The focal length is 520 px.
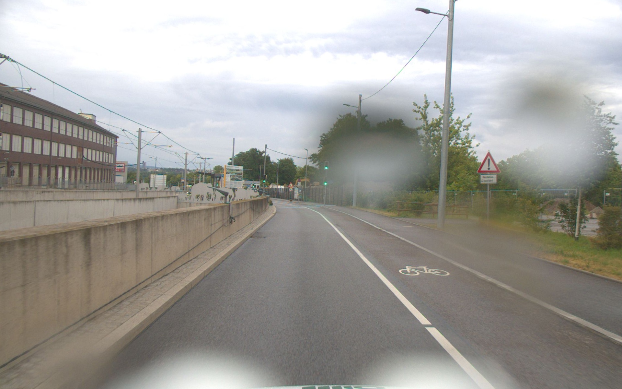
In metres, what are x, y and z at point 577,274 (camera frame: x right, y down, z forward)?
(5.03, 1.52, 10.06)

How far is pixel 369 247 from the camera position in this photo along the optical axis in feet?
48.3

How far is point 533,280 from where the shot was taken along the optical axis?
351 inches

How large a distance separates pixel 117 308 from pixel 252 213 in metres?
17.5

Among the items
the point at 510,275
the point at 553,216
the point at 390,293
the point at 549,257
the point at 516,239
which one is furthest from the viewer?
the point at 553,216

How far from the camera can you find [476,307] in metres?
7.22

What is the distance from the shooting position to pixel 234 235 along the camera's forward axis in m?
16.3

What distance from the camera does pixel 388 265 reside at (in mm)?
11459

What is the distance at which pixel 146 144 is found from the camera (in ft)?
178

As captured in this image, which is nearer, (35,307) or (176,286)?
(35,307)

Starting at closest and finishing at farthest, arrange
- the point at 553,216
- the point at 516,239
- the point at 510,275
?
the point at 510,275, the point at 516,239, the point at 553,216

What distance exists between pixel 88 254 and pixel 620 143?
1604 cm

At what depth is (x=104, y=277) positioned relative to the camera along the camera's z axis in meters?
5.81

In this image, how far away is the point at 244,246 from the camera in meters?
14.2

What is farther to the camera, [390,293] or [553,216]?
[553,216]

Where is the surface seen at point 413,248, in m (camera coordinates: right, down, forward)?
(2.73, 1.53, 14.64)

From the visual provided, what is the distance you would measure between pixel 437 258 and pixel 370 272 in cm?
283

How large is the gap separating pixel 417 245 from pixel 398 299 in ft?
25.6

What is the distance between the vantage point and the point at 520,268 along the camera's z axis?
10879 millimetres

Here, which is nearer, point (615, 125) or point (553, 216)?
point (615, 125)

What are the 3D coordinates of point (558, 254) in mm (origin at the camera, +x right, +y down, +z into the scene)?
(6074, 1502, 13085)

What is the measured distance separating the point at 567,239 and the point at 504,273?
8.21m

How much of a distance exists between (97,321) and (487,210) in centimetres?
2081
